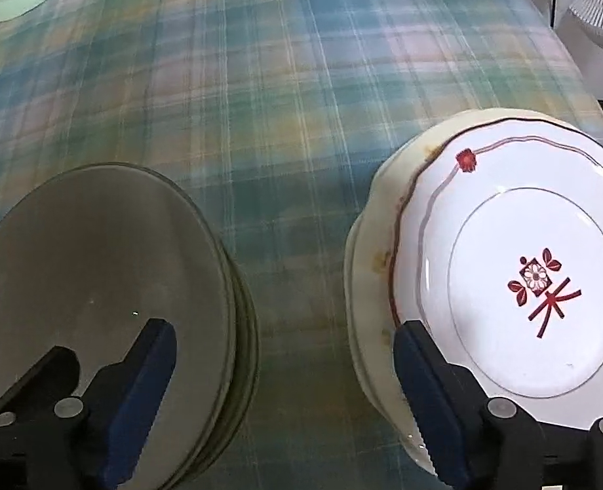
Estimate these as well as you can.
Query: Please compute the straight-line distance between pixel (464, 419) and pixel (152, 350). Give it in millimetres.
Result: Approximately 74 millimetres
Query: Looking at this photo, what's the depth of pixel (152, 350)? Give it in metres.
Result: Approximately 0.094 metres
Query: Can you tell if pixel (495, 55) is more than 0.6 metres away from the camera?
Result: No
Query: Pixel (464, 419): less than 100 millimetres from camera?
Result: Yes
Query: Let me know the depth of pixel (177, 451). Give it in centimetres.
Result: Approximately 9.9 centimetres
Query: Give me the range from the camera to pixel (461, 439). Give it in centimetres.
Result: Approximately 7.1 centimetres
